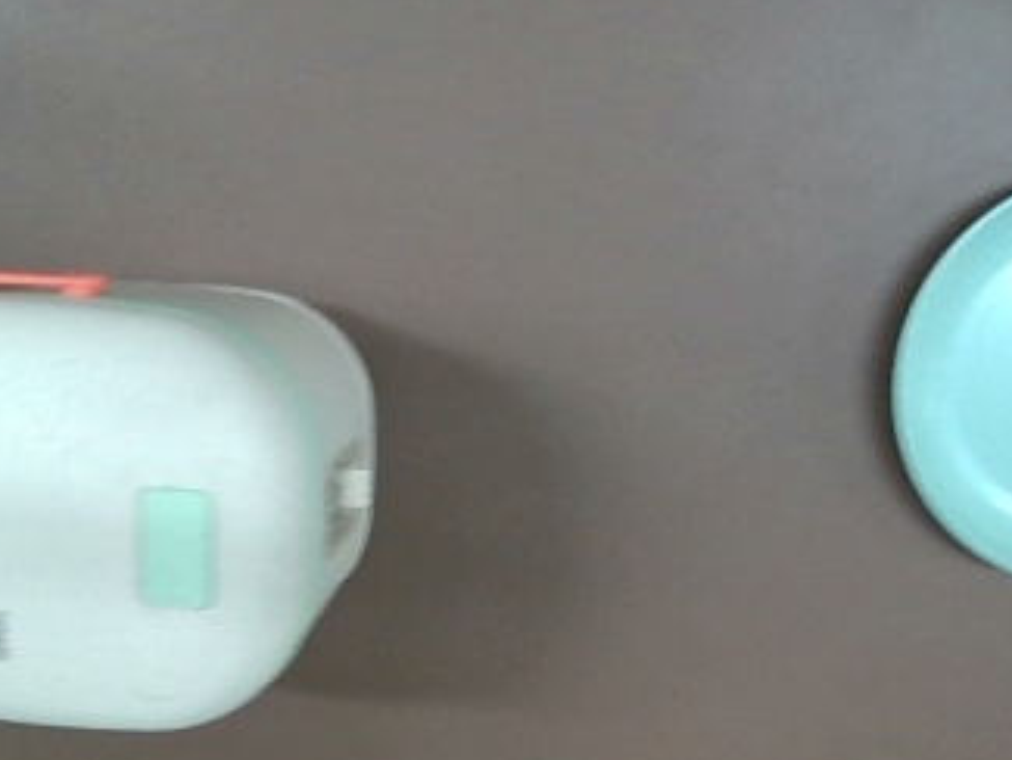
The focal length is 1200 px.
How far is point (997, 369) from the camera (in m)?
0.567
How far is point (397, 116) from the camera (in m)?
0.569
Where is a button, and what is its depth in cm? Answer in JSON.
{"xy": [175, 518], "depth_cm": 42.8}
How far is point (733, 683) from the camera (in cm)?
61.6
